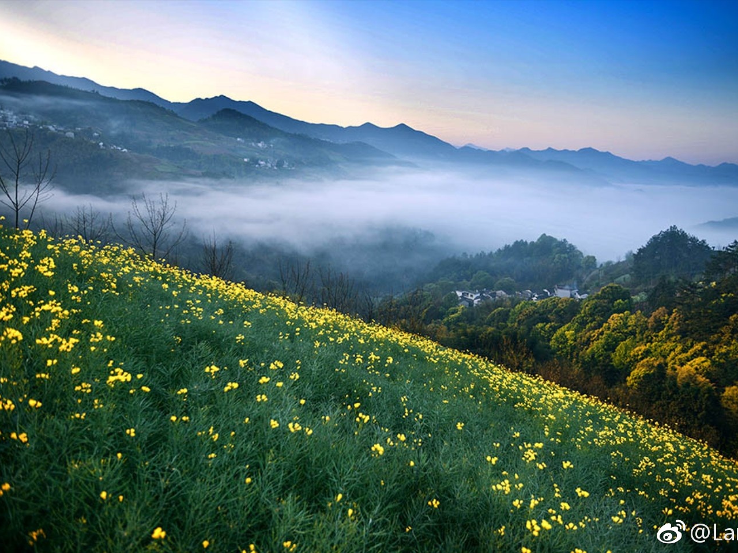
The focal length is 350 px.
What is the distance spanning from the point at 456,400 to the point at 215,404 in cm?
507

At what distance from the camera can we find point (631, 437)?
9.17m

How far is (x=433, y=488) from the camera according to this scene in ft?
12.0

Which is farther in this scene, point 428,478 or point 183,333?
point 183,333

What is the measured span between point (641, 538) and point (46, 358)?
706cm

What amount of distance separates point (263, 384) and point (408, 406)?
2.61 m

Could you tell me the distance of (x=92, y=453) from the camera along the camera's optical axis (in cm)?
291

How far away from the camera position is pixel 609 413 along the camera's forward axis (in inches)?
477

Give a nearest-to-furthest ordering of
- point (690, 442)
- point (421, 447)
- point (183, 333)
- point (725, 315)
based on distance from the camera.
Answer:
1. point (421, 447)
2. point (183, 333)
3. point (690, 442)
4. point (725, 315)

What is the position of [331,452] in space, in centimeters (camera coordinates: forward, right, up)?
(360, -37, -178)

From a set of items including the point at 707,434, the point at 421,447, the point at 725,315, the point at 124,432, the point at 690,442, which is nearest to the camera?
the point at 124,432

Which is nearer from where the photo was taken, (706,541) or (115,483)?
(115,483)

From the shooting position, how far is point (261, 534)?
2.67 metres

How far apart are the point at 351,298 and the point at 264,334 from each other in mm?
47174

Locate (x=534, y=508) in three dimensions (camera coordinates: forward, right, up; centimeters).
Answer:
(362, 173, -243)

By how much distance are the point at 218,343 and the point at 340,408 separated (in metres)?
2.34

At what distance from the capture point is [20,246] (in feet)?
22.8

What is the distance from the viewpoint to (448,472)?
385 centimetres

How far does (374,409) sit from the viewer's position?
18.7 feet

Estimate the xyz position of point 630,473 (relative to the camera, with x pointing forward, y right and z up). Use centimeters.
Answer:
(670, 512, -387)

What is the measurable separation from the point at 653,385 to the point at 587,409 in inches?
1148

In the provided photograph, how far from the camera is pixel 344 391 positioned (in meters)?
6.00

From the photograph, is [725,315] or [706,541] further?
[725,315]
